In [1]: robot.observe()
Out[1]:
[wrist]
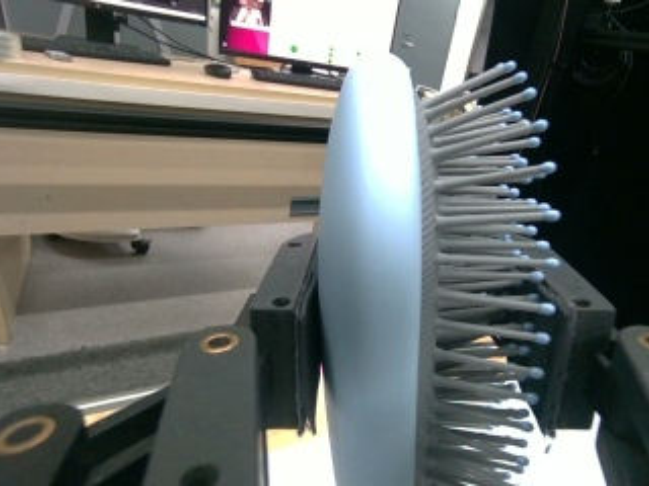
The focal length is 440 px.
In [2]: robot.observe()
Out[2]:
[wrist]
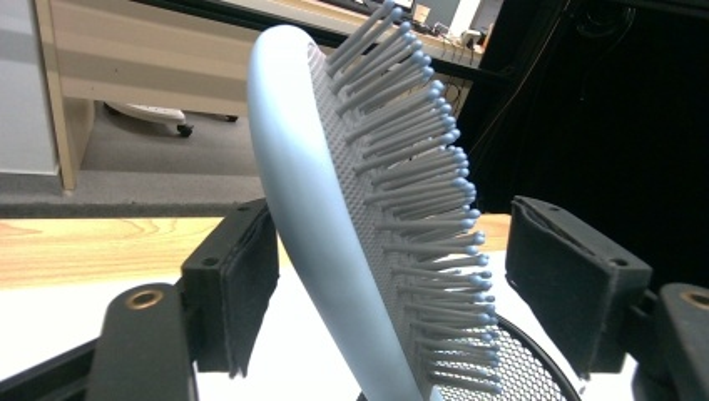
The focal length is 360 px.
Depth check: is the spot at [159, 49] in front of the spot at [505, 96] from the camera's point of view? yep
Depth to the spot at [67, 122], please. approx. 110.3 centimetres
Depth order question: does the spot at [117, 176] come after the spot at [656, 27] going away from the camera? yep
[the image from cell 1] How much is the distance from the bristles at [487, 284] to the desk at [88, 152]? approx. 125.5 centimetres
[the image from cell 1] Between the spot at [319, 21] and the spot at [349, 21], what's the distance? approx. 11.0 centimetres
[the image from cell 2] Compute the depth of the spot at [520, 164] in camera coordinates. approx. 139.9 centimetres
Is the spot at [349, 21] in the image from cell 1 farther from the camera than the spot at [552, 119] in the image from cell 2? yep
